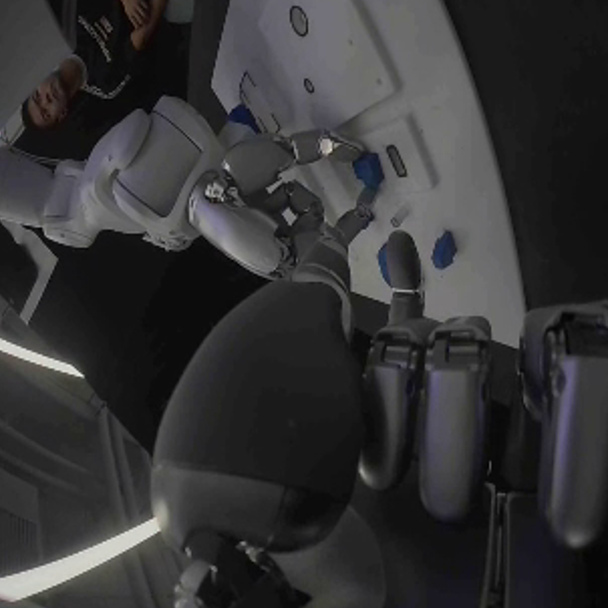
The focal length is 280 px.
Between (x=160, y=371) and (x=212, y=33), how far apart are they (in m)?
1.371

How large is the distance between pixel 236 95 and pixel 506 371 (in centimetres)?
46.0

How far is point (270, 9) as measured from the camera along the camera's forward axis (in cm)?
18.6

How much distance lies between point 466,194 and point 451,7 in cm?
10.7

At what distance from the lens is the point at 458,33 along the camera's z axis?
0.109 metres

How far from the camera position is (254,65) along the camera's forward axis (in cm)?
25.7

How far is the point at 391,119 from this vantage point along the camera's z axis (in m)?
0.183

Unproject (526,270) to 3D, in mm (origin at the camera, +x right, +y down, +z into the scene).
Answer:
(175, -20, 167)

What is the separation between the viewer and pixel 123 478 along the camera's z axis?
8.374 feet

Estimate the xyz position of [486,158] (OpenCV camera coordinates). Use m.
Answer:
(0.116, -0.077, 0.140)

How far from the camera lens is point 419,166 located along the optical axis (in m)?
0.182

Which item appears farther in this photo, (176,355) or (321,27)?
(176,355)

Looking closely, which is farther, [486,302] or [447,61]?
[486,302]

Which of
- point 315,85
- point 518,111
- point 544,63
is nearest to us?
point 544,63

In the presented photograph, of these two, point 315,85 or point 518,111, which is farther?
point 315,85

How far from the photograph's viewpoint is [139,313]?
1.295m

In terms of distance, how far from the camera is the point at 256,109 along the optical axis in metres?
0.306

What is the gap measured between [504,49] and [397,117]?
89 millimetres

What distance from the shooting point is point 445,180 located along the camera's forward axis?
0.179m

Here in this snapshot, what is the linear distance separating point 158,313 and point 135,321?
0.478ft

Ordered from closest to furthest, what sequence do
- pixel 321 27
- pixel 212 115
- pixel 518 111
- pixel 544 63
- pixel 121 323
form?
pixel 544 63, pixel 518 111, pixel 321 27, pixel 212 115, pixel 121 323

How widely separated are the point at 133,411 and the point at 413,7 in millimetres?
1785

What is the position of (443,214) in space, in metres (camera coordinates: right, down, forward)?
(0.116, -0.061, 0.203)
